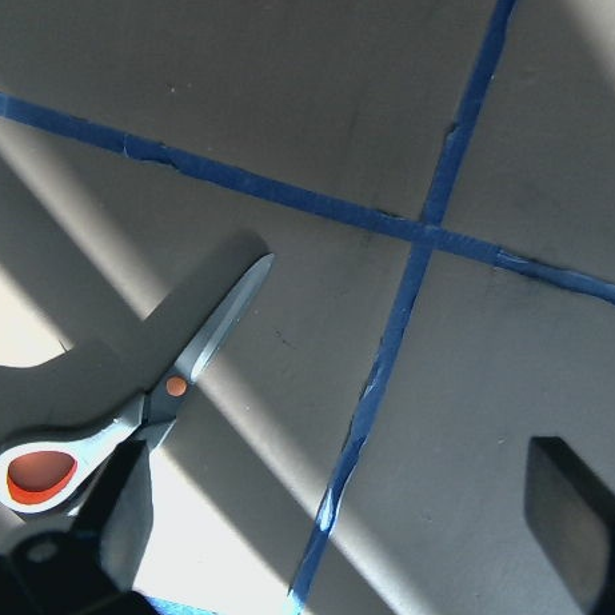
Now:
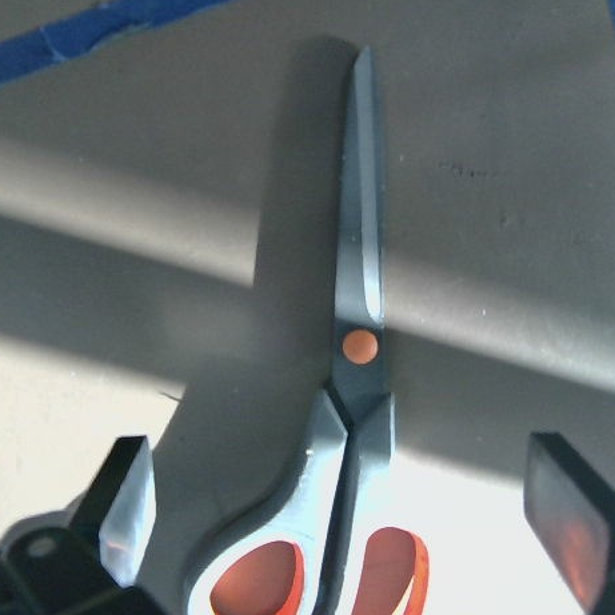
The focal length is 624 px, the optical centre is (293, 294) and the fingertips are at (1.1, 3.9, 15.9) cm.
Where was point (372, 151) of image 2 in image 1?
[244, 301]
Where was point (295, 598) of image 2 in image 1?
[57, 488]
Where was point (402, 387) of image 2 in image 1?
[184, 419]
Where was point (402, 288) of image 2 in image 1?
[216, 371]
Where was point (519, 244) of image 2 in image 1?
[284, 388]
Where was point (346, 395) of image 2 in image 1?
[153, 405]
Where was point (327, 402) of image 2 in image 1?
[141, 401]
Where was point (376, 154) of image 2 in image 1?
[245, 303]
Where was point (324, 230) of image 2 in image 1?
[197, 319]
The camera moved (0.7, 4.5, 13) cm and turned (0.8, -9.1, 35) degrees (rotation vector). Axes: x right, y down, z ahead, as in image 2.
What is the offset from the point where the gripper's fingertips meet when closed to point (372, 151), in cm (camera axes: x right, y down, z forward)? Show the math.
In image 1: (244, 301)
Lens distortion: small
With the camera's turn undone = (244, 301) rotated by (-0.8, 9.1, -35) degrees = (353, 307)
Disparity in y = 307 - 151 = 156 px
Pixels from centre = 307 - 294 = 13 px
Depth = (focal length · move down - pixels from centre · move ahead) / disparity = (624 · 4.5 - 13 · 13) / 156 = (2808 - 169) / 156 = 2639 / 156 = 16.9 cm
Right of the camera = (x - centre x) · depth / focal length = (372 - 293) · 16.9 / 624 = 2.1 cm
Down from the camera = (y - centre y) · depth / focal length = (151 - 294) · 16.9 / 624 = -3.9 cm
From the fingertips = (right, down, depth) - fingertips = (2.1, -3.9, 16.9) - (1.1, 3.9, 15.9) = (1.0, -7.8, 1.0) cm
Between the fingers? no
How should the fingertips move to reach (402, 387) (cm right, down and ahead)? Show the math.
In image 1: (184, 419)
Lens distortion: small
With the camera's turn undone = (184, 419) rotated by (-0.8, 9.1, -35) degrees = (371, 438)
Disparity in y = 438 - 387 = 51 px
Pixels from centre = 438 - 294 = 144 px
Depth = (focal length · move down - pixels from centre · move ahead) / disparity = (624 · 4.5 - 144 · 13) / 51 = (2808 - 1872) / 51 = 936 / 51 = 18.4 cm
Right of the camera = (x - centre x) · depth / focal length = (402 - 293) · 18.4 / 624 = 3.2 cm
Down from the camera = (y - centre y) · depth / focal length = (387 - 294) · 18.4 / 624 = 2.7 cm
From the fingertips = (right, down, depth) - fingertips = (3.2, 2.7, 18.4) - (1.1, 3.9, 15.9) = (2.1, -1.2, 2.5) cm
Between the fingers? no
